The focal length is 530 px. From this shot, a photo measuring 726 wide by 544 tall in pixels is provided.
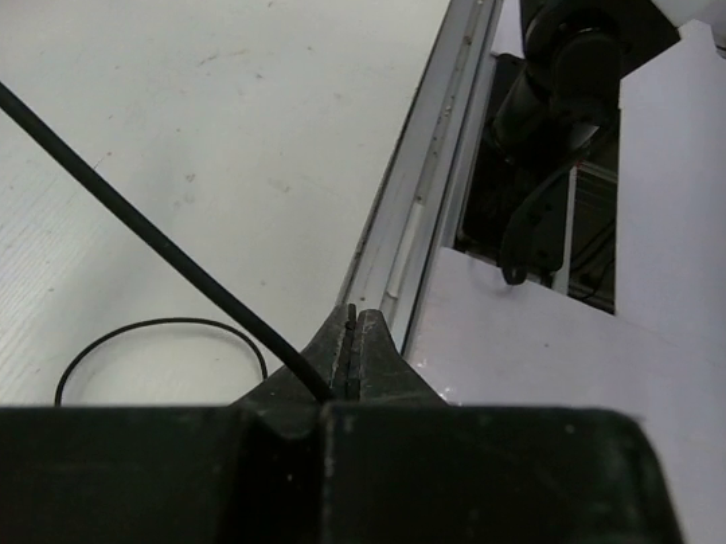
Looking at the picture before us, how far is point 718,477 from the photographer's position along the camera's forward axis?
0.958 ft

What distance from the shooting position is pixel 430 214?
1.159 feet

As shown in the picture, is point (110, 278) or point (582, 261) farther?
point (582, 261)

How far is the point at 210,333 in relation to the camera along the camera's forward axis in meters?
0.270

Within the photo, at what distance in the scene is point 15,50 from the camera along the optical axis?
13.05 inches

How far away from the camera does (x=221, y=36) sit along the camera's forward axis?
377mm

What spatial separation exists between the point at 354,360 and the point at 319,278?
19.7cm

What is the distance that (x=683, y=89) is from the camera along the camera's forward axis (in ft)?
1.564

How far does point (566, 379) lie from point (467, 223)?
0.110 metres

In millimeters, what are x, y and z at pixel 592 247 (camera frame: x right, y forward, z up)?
(159, 359, 17)

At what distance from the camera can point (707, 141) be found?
1.464 feet

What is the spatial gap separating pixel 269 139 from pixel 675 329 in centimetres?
29.3

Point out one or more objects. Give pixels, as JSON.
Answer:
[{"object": "thin black cord", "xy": [120, 210]}]

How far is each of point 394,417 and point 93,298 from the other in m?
0.269

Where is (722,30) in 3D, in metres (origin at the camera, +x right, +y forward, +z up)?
(0.379, 0.534, 0.255)

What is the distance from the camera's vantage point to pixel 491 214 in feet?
1.111

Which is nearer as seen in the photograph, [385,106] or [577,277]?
[577,277]

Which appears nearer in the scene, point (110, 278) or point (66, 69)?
point (110, 278)
